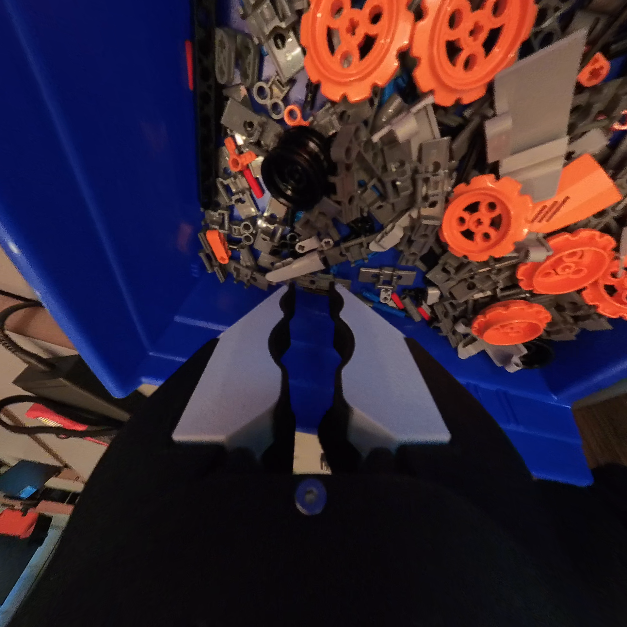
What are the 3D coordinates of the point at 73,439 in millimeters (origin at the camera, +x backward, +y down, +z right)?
(-471, 226, -430)

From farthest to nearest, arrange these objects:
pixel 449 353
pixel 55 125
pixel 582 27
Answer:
1. pixel 449 353
2. pixel 582 27
3. pixel 55 125

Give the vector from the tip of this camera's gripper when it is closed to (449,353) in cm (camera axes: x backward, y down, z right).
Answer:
(-4.2, 4.5, 10.0)

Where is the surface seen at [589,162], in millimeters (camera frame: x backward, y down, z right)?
(-111, -63, 116)

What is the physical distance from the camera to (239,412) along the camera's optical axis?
2.70 inches

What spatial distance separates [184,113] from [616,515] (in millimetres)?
437

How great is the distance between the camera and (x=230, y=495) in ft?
0.16

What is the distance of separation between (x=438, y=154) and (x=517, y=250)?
0.06m

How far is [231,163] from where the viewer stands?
13.7cm

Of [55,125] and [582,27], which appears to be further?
[582,27]

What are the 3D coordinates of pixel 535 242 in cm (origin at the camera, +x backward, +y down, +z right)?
(-13.3, -3.6, 11.2)

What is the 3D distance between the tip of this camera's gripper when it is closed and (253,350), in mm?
71

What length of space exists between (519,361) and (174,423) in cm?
20.4

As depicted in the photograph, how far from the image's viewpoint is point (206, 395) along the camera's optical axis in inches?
2.89

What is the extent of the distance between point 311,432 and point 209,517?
0.323 feet

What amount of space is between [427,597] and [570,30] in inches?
6.66

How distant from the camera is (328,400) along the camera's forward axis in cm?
15.1

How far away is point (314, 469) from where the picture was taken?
441 millimetres

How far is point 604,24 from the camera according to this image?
0.09 metres

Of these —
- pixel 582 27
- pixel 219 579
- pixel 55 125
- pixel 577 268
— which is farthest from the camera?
pixel 577 268

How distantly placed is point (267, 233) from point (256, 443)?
12.9cm

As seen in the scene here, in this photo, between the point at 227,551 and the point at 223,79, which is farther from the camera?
the point at 223,79

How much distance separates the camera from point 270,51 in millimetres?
104

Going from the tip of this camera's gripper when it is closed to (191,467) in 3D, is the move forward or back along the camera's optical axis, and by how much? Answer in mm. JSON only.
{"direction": "back", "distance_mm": 94}

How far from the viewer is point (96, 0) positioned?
7.1 centimetres

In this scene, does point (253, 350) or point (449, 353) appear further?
point (449, 353)

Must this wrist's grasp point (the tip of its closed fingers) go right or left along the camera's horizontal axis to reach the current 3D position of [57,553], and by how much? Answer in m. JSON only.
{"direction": "left", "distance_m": 0.045}
